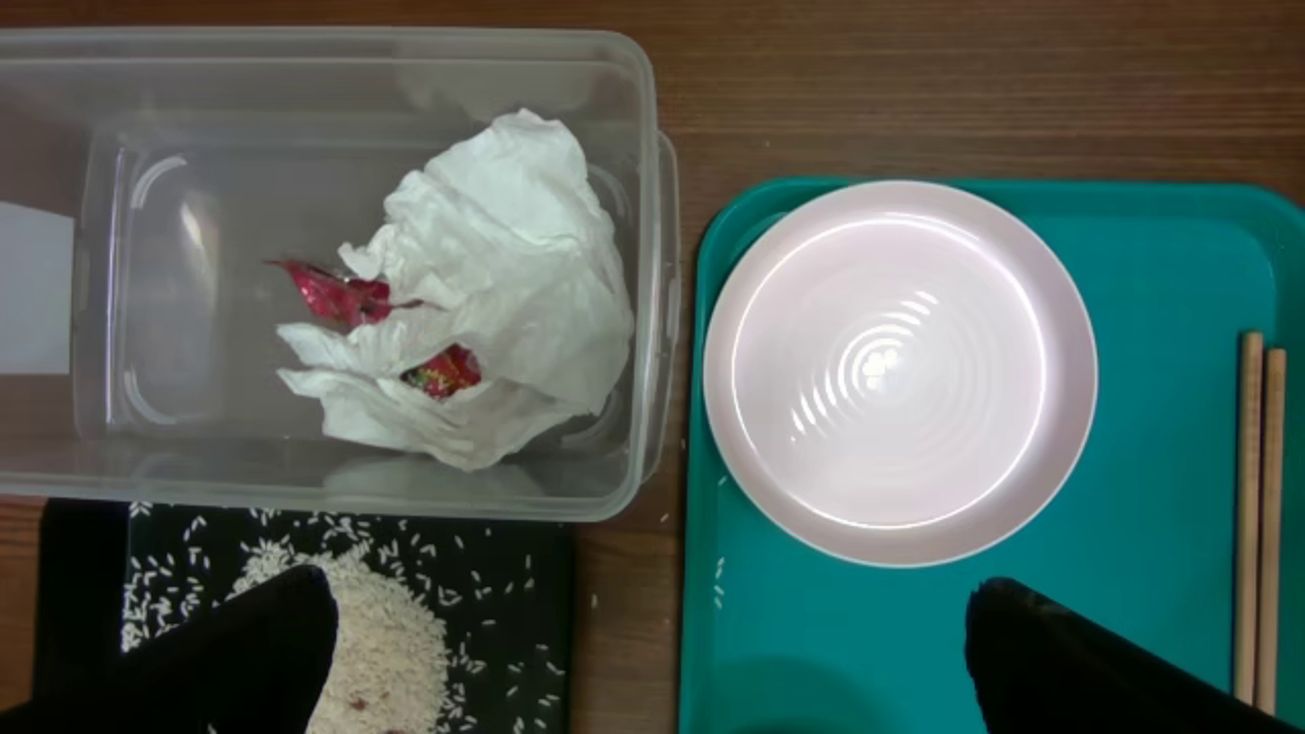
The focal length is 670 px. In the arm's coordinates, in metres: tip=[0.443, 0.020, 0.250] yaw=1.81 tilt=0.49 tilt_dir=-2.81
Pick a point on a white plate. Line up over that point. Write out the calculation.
White plate: pixel (900, 357)
Going straight down, the gripper lands at: (677, 450)
Offset right in the picture ≈ 0.111 m
Offset up in the picture ≈ 0.048 m
Picture right, in the arm's axes = (cos(yaw), sin(yaw)) = (cos(1.81), sin(1.81)) = (-0.237, 0.972)
Picture up, in the arm's axes = (-sin(yaw), cos(yaw)) = (-0.972, -0.237)
Move = offset right × picture right + offset up × picture up = 0.111 × (-0.237, 0.972) + 0.048 × (-0.972, -0.237) = (-0.073, 0.097) m
Target = tip + move = (0.443, 0.020) + (-0.073, 0.097) = (0.370, 0.117) m
Distance to move = √((-0.073)² + 0.097²) = 0.121 m
Lined up already (within 0.02 m)? 0.121 ≥ 0.02, so no
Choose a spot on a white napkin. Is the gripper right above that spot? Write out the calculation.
White napkin: pixel (492, 247)
Going straight down, the gripper lands at: (677, 450)
Offset right in the picture ≈ -0.091 m
Offset up in the picture ≈ 0.100 m
Picture right, in the arm's axes = (cos(yaw), sin(yaw)) = (cos(1.81), sin(1.81)) = (-0.237, 0.972)
Picture up, in the arm's axes = (-sin(yaw), cos(yaw)) = (-0.972, -0.237)
Move = offset right × picture right + offset up × picture up = -0.091 × (-0.237, 0.972) + 0.100 × (-0.972, -0.237) = (-0.076, -0.112) m
Target = tip + move = (0.443, 0.020) + (-0.076, -0.112) = (0.367, -0.092) m
Distance to move = √((-0.076)² + (-0.112)²) = 0.135 m
Lined up (within 0.02 m)? 0.135 ≥ 0.02, so no
